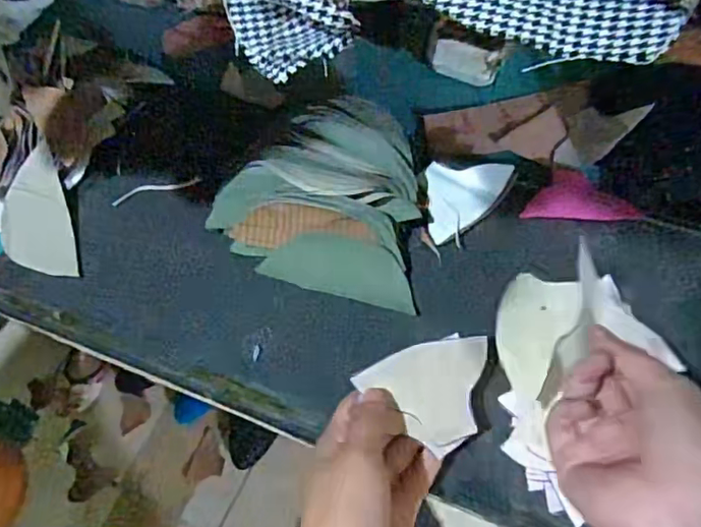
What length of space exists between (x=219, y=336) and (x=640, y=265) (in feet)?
0.978

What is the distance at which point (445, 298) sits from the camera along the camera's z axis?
400 millimetres

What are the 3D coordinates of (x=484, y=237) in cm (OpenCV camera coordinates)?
(9.7, -1.9, 42.2)

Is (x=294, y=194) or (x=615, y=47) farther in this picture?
(x=294, y=194)

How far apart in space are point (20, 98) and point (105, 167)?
0.277 feet

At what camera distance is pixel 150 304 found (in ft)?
1.331

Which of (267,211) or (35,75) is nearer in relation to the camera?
(267,211)

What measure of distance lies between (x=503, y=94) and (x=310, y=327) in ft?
0.909

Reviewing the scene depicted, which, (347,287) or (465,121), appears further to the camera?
(465,121)

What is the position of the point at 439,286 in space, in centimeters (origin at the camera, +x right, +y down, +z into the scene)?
(6.2, 1.6, 40.6)

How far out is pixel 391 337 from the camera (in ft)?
1.274

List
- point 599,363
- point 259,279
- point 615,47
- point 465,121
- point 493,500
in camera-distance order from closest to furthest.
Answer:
1. point 615,47
2. point 599,363
3. point 493,500
4. point 259,279
5. point 465,121

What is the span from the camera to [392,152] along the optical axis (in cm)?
41.2

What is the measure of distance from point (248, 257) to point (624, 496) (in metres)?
0.278

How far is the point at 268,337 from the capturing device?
387 millimetres

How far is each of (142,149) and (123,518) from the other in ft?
2.309

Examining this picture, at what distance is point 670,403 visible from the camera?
0.259 metres

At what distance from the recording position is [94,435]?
0.989 meters

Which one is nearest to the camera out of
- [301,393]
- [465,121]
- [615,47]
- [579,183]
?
[615,47]

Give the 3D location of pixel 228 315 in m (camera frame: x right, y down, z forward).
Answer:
(-0.085, 0.036, 0.399)

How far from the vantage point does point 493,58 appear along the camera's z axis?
1.627 ft

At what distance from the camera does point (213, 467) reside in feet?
3.169

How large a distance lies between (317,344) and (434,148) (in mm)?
202
